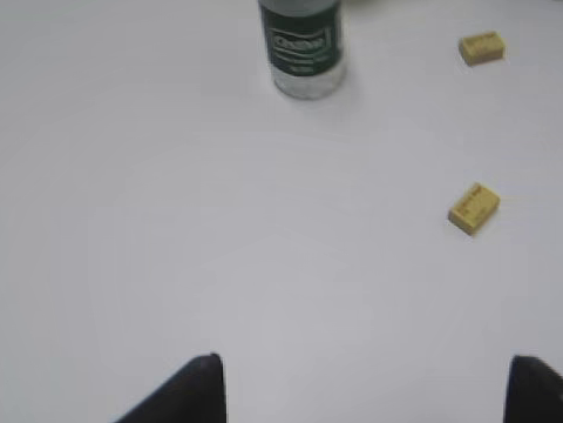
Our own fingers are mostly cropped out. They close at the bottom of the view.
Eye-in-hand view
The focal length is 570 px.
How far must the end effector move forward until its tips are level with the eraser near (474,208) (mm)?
256 mm.
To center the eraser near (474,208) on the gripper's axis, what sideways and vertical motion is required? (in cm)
7.4 cm to the right; 3.6 cm down.
